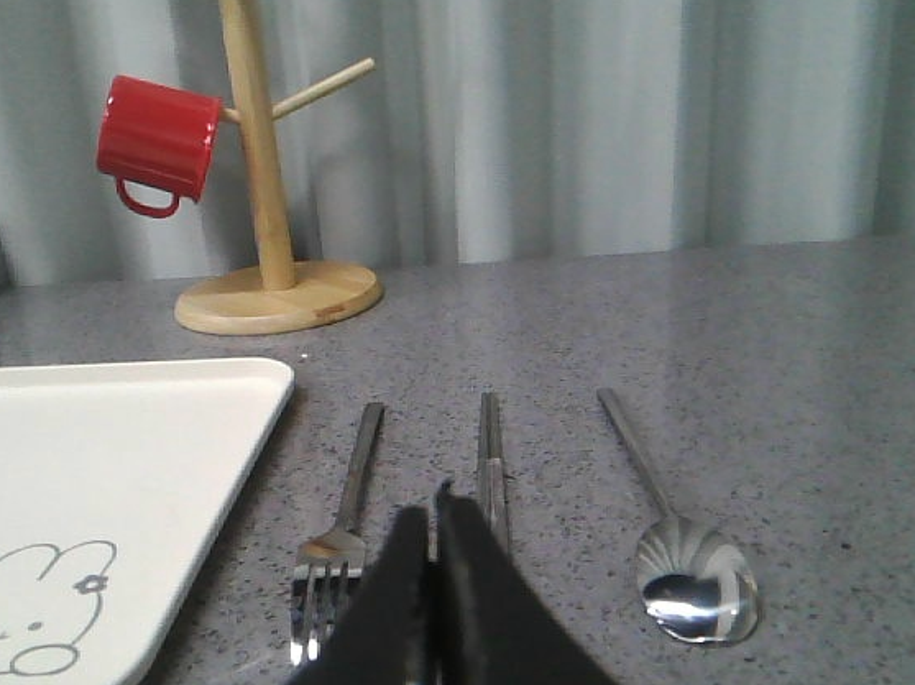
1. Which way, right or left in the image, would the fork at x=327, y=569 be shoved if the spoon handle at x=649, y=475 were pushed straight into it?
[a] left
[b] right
a
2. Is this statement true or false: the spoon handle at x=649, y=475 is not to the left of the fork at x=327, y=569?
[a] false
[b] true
b
